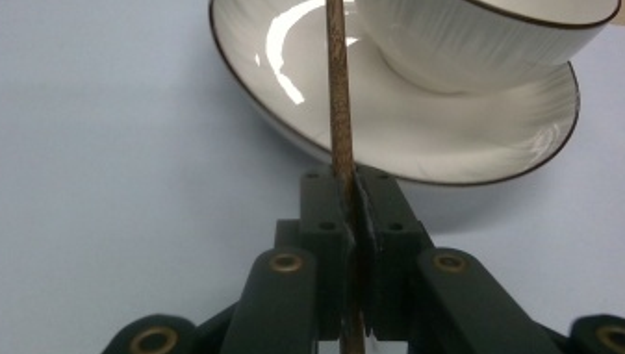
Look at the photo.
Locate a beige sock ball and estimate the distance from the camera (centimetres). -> Beige sock ball not found.
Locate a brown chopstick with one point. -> (340, 110)
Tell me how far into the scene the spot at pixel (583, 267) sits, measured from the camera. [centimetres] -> 17.6 cm.
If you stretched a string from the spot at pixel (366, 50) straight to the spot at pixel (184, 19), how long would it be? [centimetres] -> 9.9 cm.
